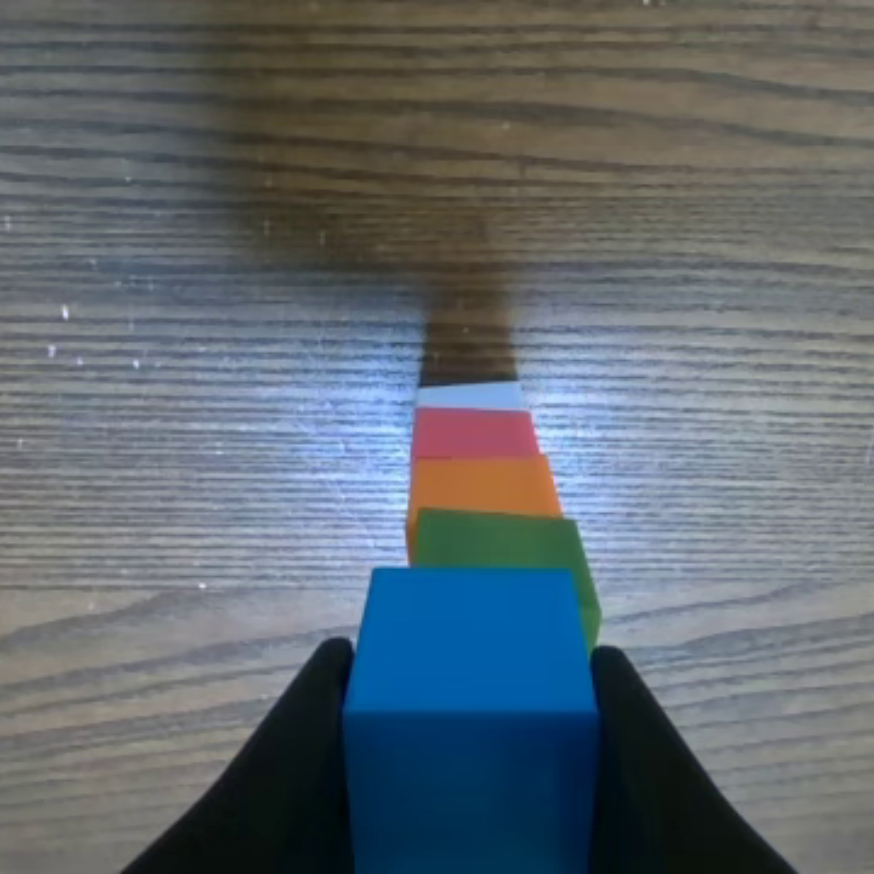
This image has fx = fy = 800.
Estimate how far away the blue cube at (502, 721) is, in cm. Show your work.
Real span ~ 2.5 cm
Edge pixels: (343, 721), (598, 721)
Span in the image = 598 - 343 = 255 px
Depth = focal length * real span / span in the image = 800 * 2.5 / 255 = 7.8 cm
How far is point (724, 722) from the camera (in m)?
0.247
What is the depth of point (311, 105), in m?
0.177
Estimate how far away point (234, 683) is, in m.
0.236
